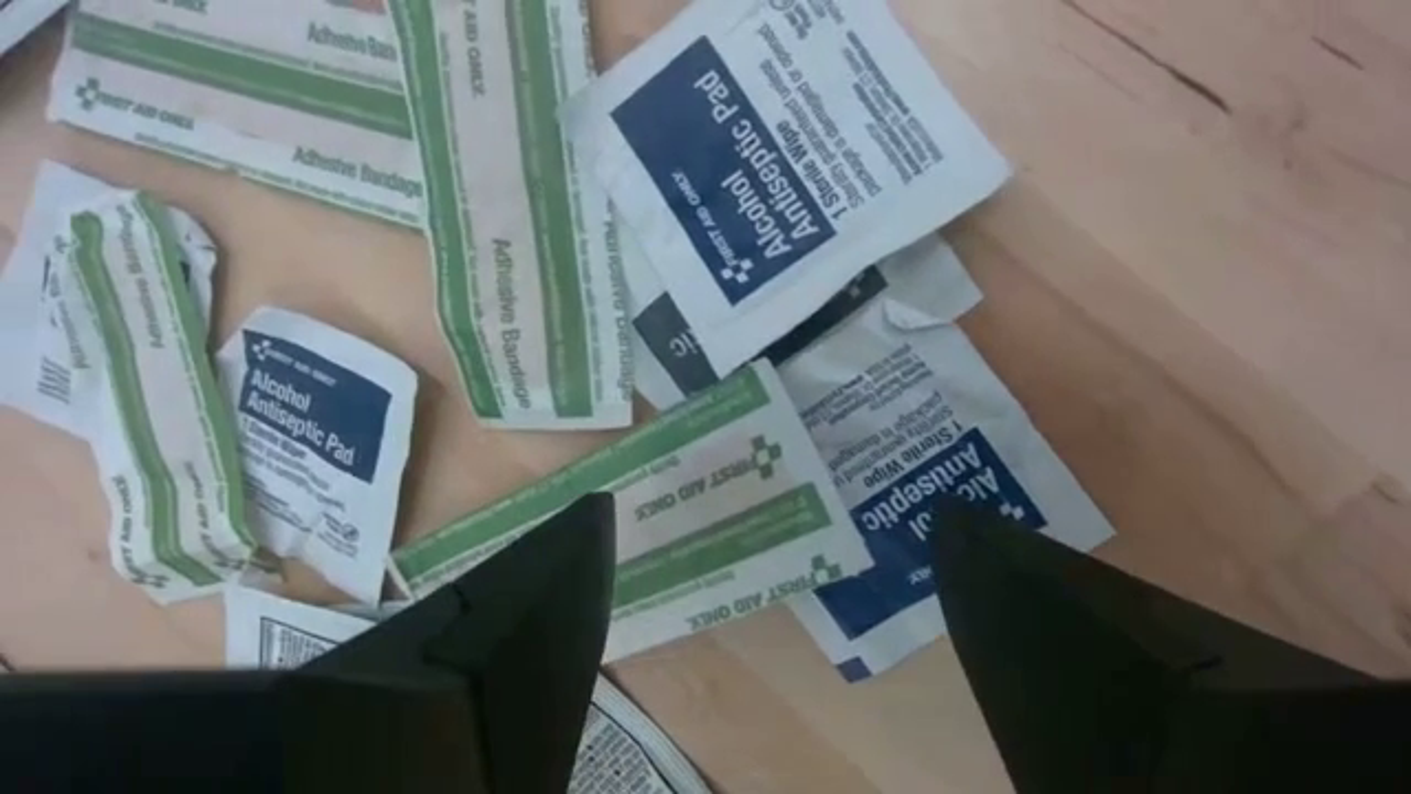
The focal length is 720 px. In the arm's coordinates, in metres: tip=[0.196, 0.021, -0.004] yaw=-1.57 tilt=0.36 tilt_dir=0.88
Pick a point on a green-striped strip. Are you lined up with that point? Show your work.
Green-striped strip: pixel (642, 521)
Where the gripper would land: (787, 514)
Error right in the picture ≈ -0.025 m
Error up in the picture ≈ -0.003 m
Picture right, in the arm's axes = (cos(yaw), sin(yaw)) = (cos(-1.57), sin(-1.57)) = (0.001, -1.000)
Picture up, in the arm's axes = (-sin(yaw), cos(yaw)) = (1.000, 0.001)
Move = error right × picture right + error up × picture up = -0.025 × (0.001, -1.000) + (-0.003) × (1.000, 0.001) = (-0.003, 0.025) m
New position = tip + move = (0.196, 0.021) + (-0.003, 0.025) = (0.193, 0.046) m
Length of the move = √((-0.003)² + 0.025²) = 0.025 m
Lined up (within 0.02 m)? 0.025 ≥ 0.02, so no
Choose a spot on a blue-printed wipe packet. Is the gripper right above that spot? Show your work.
Blue-printed wipe packet: pixel (949, 497)
Where the gripper would land: (787, 514)
Error right in the picture ≈ 0.025 m
Error up in the picture ≈ 0.005 m
Picture right, in the arm's axes = (cos(yaw), sin(yaw)) = (cos(-1.57), sin(-1.57)) = (0.001, -1.000)
Picture up, in the arm's axes = (-sin(yaw), cos(yaw)) = (1.000, 0.001)
Move = error right × picture right + error up × picture up = 0.025 × (0.001, -1.000) + 0.005 × (1.000, 0.001) = (0.005, -0.025) m
New position = tip + move = (0.196, 0.021) + (0.005, -0.025) = (0.201, -0.004) m
Length of the move = √(0.005² + (-0.025)²) = 0.025 m
Lined up (within 0.02 m)? 0.025 ≥ 0.02, so no
